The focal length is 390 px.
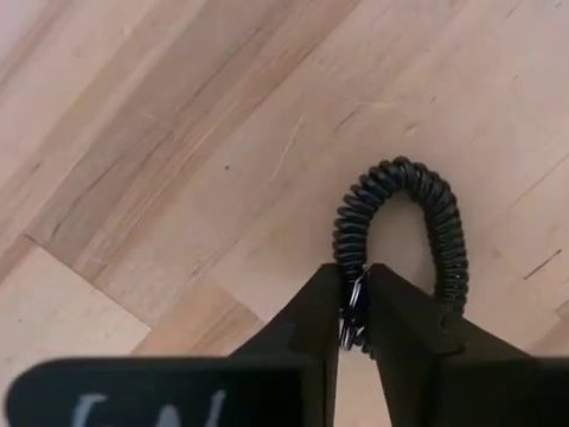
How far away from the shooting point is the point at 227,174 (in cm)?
10.8

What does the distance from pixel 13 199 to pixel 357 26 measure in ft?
0.343

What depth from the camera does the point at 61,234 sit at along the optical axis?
0.116 meters

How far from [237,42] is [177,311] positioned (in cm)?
8.0

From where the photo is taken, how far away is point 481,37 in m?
0.095

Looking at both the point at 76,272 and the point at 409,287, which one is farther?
the point at 76,272

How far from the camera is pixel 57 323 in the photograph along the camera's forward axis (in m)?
0.124

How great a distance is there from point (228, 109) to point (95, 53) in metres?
0.035

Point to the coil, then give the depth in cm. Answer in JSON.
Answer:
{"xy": [394, 178], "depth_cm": 10.0}

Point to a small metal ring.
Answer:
(352, 311)

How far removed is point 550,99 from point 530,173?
21mm

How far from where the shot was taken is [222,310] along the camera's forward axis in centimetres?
12.0

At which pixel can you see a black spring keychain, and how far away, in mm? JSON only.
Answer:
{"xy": [411, 202], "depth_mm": 105}

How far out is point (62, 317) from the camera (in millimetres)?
124

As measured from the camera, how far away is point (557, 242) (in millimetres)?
109

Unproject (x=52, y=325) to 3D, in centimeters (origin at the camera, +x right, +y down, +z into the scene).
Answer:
(-7.1, 3.5, 12.5)

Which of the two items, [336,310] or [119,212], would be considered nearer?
[336,310]

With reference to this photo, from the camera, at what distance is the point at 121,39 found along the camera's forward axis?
100 millimetres

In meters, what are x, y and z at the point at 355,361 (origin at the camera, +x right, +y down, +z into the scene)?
(0.023, 0.048, 0.123)
